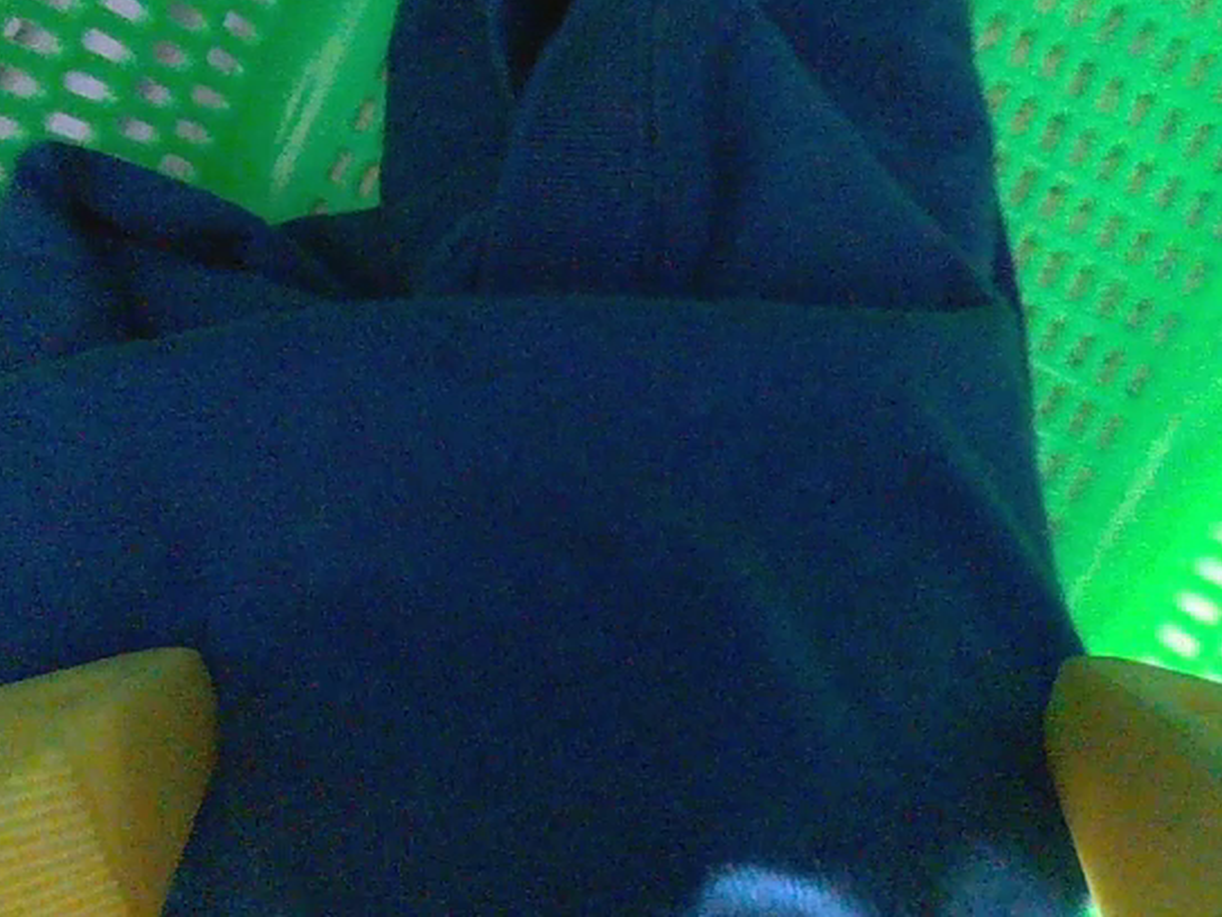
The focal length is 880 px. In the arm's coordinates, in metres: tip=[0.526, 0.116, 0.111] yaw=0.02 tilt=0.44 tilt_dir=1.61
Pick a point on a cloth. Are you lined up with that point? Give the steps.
Cloth: at (578, 502)
Going straight down, the gripper lands at: (627, 697)
Gap right in the image ≈ -0.006 m
Gap up in the image ≈ 0.020 m
Image right, in the arm's axes = (cos(yaw), sin(yaw)) = (cos(0.02), sin(0.02)) = (1.000, 0.020)
Image up, in the arm's axes = (-sin(yaw), cos(yaw)) = (-0.020, 1.000)
Move = gap right * image right + gap up * image up = -0.006 * (1.000, 0.020) + 0.020 * (-0.020, 1.000) = (-0.006, 0.020) m
Target = tip + move = (0.526, 0.116) + (-0.006, 0.020) = (0.520, 0.136) m
Distance to move = sqrt((-0.006)^2 + 0.020^2) = 0.021 m
Lined up (within 0.02 m)? 0.021 >= 0.02, so no
